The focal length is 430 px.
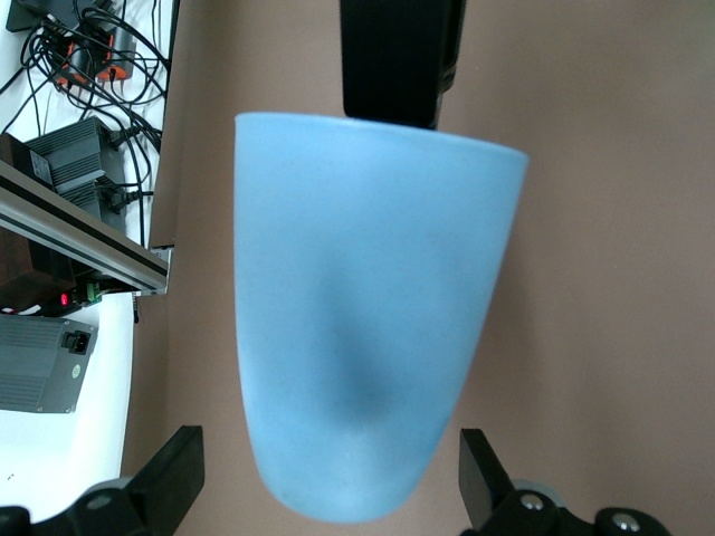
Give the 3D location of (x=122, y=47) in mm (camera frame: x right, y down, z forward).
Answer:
(-423, -400, 760)

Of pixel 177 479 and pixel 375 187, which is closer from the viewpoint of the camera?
pixel 375 187

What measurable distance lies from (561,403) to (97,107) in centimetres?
84.2

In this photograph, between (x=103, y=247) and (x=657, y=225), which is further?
(x=657, y=225)

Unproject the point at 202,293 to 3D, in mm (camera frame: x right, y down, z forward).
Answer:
(-218, 28, 597)

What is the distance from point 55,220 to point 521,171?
462 millimetres

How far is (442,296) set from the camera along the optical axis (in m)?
0.11

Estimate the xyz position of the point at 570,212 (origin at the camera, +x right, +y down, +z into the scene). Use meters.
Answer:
(0.271, -0.078, 0.557)

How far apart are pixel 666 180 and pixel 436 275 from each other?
0.59 metres

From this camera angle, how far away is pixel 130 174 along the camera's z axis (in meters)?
0.68

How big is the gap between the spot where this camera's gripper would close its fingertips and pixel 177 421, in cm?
45.8

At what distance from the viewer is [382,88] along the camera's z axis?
0.560 feet

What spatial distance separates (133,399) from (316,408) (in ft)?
1.75

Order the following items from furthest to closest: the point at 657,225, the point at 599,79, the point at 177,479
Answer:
the point at 599,79 → the point at 657,225 → the point at 177,479

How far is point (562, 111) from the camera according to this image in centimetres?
60.5

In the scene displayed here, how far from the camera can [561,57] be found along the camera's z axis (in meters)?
0.63

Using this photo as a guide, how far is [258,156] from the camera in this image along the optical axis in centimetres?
10.3

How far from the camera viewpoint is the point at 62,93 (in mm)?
761

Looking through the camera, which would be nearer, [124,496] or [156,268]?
[124,496]

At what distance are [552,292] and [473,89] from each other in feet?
1.05

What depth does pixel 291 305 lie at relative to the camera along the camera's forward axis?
113 millimetres

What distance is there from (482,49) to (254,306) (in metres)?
0.68

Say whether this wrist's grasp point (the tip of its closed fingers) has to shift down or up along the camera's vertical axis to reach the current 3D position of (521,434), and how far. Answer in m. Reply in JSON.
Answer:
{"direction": "down", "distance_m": 0.120}

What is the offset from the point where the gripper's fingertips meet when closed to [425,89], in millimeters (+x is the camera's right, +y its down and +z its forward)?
(35, -133, 2)

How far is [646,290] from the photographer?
20.26 inches

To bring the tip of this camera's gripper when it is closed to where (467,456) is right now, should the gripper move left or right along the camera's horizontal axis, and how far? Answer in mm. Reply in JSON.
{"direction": "right", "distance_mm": 44}

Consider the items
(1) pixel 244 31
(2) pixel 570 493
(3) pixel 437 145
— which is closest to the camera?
(3) pixel 437 145
